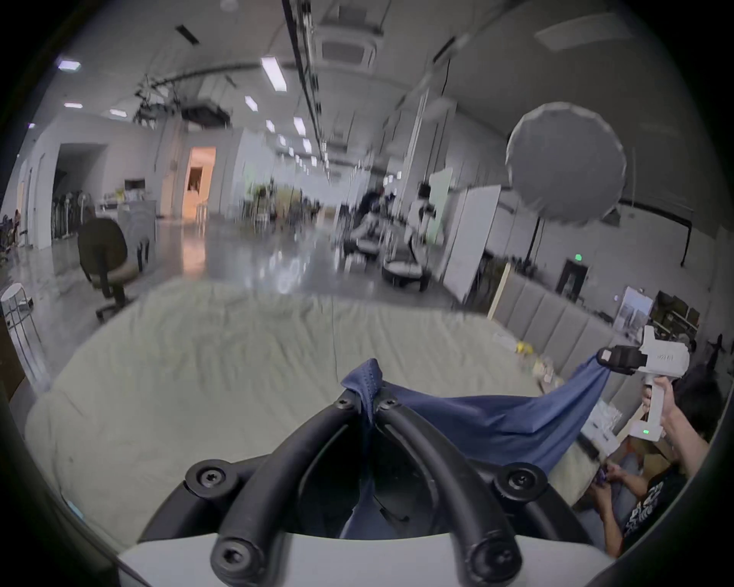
Of the two, the point at (289, 215) and the point at (486, 286), which is closest to the camera? -> The point at (486, 286)
How far is the point at (224, 416) from where the picture was taken, in metres? -> 0.37 m
Out of the point at (237, 123) and the point at (505, 386), which one is the farther away? -> The point at (237, 123)
Do you think the point at (450, 123) or the point at (400, 360) is closer to the camera? -> The point at (400, 360)
